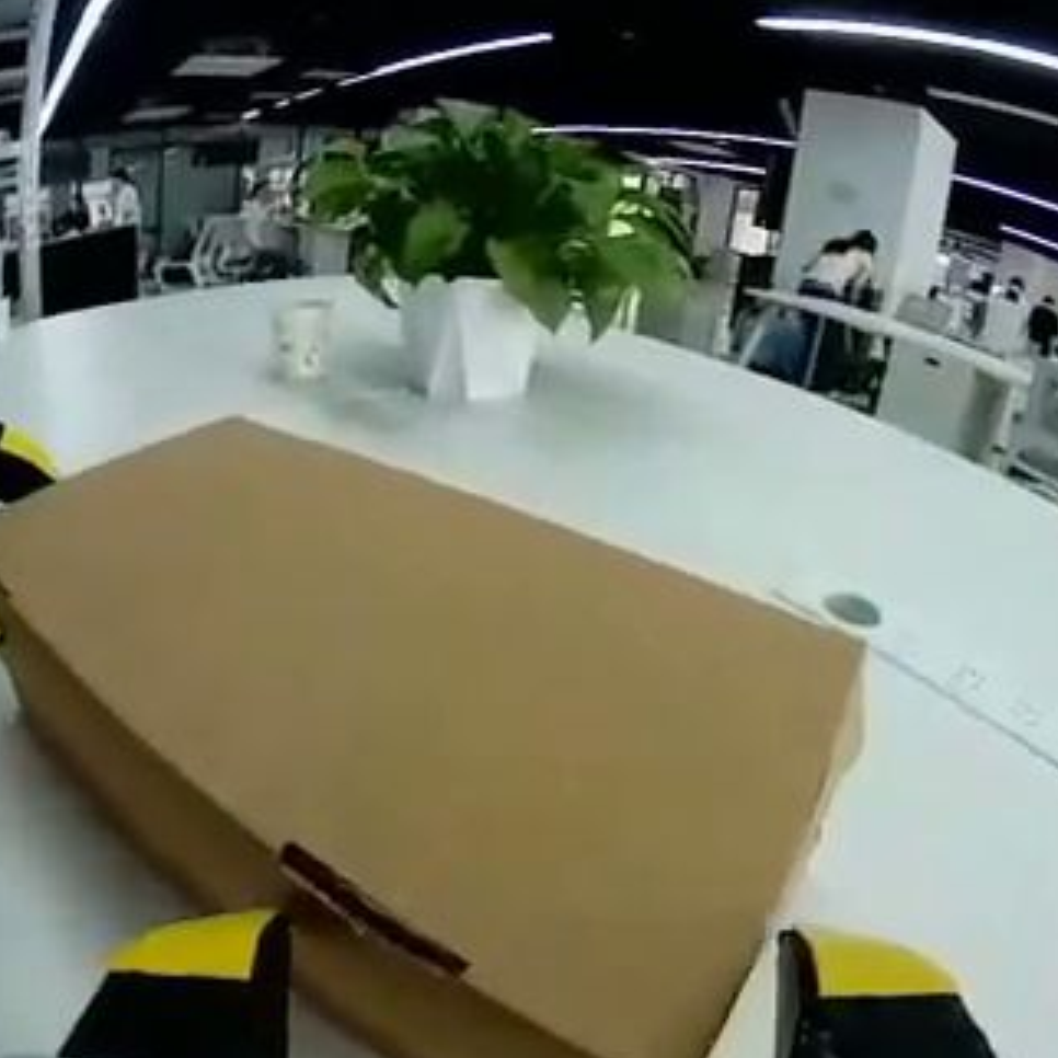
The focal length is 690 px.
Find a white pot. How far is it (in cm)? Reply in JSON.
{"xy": [471, 340], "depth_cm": 63.6}
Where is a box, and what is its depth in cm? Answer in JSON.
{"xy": [527, 767], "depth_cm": 13.3}
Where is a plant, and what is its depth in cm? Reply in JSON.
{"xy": [461, 192], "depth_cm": 53.8}
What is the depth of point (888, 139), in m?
3.653
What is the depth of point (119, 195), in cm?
463.6
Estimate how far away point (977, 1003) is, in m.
0.177
